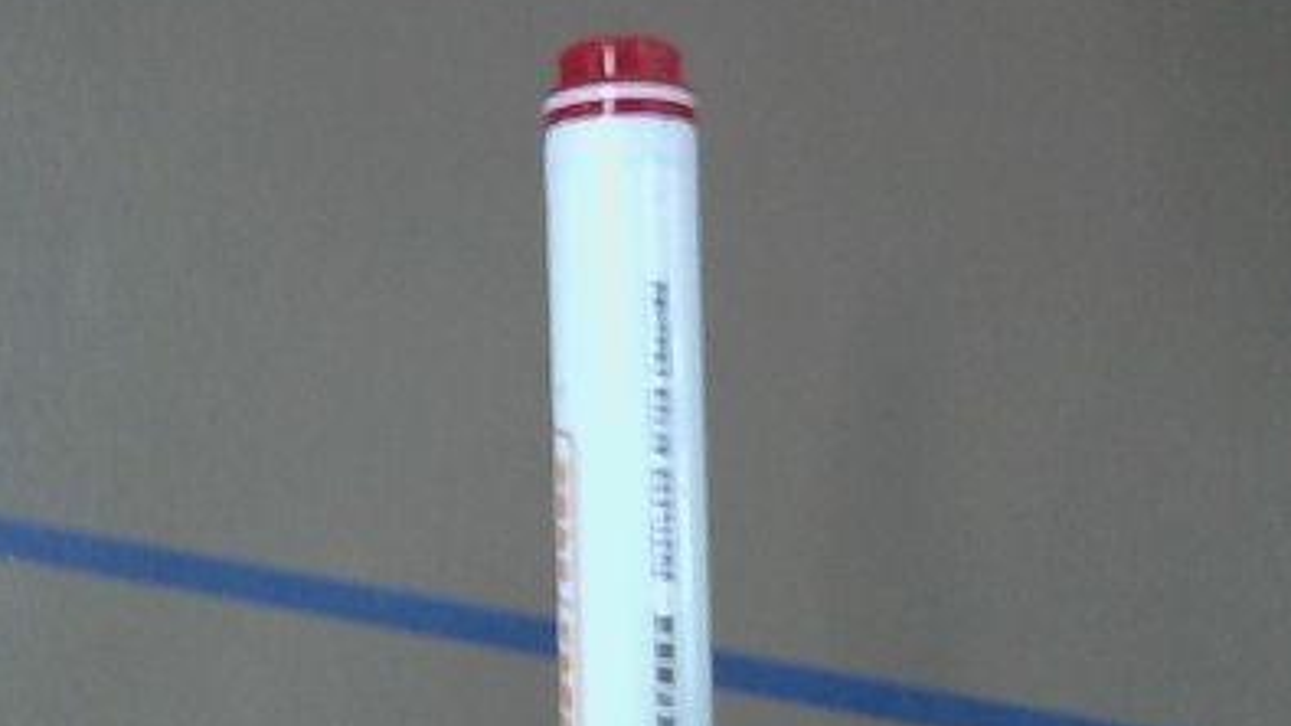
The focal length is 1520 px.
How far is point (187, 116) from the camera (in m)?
0.282
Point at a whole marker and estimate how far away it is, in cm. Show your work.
Pixel: (619, 112)
Endpoints: (556, 599), (706, 595)
Size in pixels = √((706 − 556)² + (599 − 595)²) = 150 px
Actual size ≈ 1.4 cm
Distance from the camera = focal length × actual size / size in pixels = 1520 × 1.4 / 150 = 14.2 cm
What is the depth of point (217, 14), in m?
0.273
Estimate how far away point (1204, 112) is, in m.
0.268
